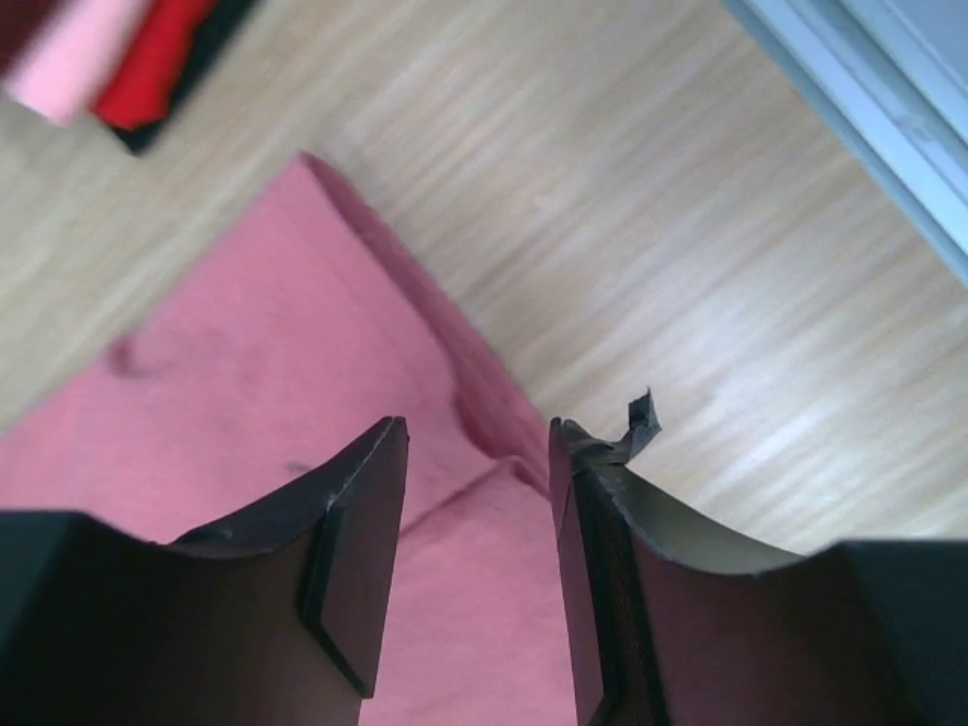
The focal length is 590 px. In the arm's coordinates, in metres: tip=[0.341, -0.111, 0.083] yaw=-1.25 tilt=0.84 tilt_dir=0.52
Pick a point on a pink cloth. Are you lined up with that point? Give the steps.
Pink cloth: at (307, 333)
Spot straight below the gripper: (518, 403)
Gap right in the image ≈ -0.082 m
Gap up in the image ≈ 0.024 m
Image right, in the arm's axes = (cos(yaw), sin(yaw)) = (cos(-1.25), sin(-1.25)) = (0.315, -0.949)
Image up, in the arm's axes = (-sin(yaw), cos(yaw)) = (0.949, 0.315)
Move = gap right × image right + gap up × image up = -0.082 × (0.315, -0.949) + 0.024 × (0.949, 0.315) = (-0.003, 0.085) m
New position = tip + move = (0.341, -0.111) + (-0.003, 0.085) = (0.338, -0.026) m
Length of the move = √((-0.003)² + 0.085²) = 0.085 m
Lined up (within 0.02 m)? 0.085 ≥ 0.02, so no
